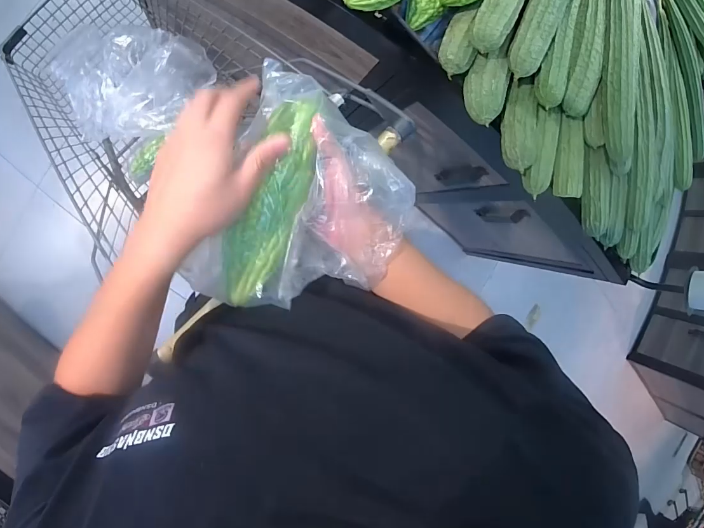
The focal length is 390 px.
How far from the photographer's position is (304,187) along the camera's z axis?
0.357 meters

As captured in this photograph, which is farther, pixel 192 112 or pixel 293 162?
pixel 293 162

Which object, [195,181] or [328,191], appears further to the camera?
[328,191]

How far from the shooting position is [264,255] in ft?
1.169

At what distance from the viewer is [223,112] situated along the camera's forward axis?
27.5 cm

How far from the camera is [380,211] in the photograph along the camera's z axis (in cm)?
36.8

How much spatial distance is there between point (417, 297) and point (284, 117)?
221 millimetres

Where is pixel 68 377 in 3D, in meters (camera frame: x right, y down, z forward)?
(-0.253, 0.115, 0.281)

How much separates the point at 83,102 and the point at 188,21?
0.359 metres

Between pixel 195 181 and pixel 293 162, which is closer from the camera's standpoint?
pixel 195 181

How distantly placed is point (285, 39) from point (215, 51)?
0.541 ft

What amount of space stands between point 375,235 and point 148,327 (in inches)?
9.00

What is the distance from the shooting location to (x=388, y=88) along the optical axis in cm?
77.3

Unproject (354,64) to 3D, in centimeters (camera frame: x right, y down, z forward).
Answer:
(2.2, -41.8, 75.3)

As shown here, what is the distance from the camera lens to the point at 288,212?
353 mm

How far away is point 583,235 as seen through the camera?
0.779 metres

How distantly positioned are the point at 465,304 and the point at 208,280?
0.272 metres

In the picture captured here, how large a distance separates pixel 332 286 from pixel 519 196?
0.638 m

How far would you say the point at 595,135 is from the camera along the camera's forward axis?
1.857 feet

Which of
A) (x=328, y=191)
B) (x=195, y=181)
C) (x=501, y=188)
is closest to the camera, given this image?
(x=195, y=181)

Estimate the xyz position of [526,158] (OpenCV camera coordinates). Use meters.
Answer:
(0.282, -0.154, 0.557)

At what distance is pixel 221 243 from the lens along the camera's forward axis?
1.152 feet

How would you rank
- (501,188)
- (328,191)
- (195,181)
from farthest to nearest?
(501,188), (328,191), (195,181)
